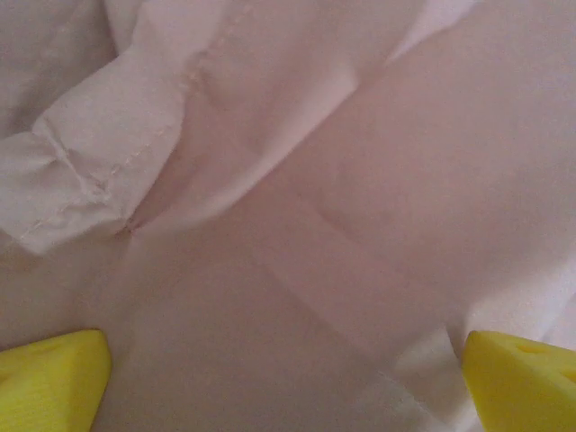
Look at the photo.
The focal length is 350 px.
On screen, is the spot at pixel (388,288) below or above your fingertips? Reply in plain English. In the picture, the spot at pixel (388,288) is above the fingertips.
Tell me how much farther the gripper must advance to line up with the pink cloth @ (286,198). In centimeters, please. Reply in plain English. Roughly 2.8 centimetres ahead of the tips.
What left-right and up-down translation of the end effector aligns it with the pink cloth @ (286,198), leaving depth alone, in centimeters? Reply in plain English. Go 0.0 centimetres to the right and 3.2 centimetres up.
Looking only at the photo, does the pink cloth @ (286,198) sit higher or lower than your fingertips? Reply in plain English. In the photo, the pink cloth @ (286,198) appears higher than the fingertips.
